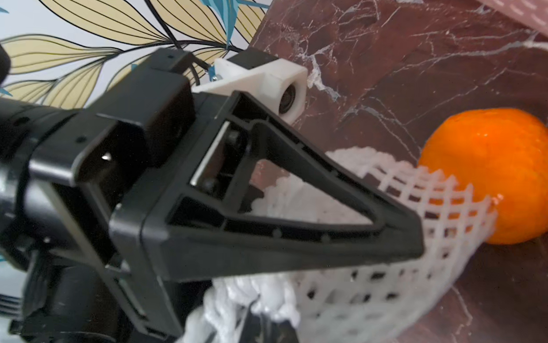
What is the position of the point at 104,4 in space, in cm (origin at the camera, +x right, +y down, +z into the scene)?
(-27.2, -25.0, 45.1)

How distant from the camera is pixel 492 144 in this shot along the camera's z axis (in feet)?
0.47

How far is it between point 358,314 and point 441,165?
0.289ft

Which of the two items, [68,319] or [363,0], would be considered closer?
[68,319]

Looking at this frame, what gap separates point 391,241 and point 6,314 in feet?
0.97

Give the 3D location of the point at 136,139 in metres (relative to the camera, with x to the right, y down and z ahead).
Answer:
(-0.039, -0.009, 0.083)

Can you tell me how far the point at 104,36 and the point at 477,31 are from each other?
51.0 cm

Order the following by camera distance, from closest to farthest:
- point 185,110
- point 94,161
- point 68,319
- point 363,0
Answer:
point 94,161
point 185,110
point 68,319
point 363,0

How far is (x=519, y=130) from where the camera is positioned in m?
0.14

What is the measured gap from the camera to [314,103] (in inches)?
12.57

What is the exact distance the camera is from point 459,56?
0.21m

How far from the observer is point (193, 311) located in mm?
114

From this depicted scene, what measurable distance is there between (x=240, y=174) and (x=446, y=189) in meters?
0.10

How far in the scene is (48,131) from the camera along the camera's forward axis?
0.11 meters

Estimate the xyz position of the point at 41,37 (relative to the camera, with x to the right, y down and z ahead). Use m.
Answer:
(-0.357, -0.191, 0.433)

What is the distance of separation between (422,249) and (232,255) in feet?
0.19

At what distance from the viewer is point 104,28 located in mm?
464

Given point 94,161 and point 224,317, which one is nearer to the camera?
point 94,161

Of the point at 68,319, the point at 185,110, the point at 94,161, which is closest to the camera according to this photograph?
the point at 94,161

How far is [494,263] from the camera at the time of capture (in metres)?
0.16

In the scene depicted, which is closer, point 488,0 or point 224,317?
point 224,317

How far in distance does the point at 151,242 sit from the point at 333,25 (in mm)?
337

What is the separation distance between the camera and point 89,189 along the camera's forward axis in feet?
0.23
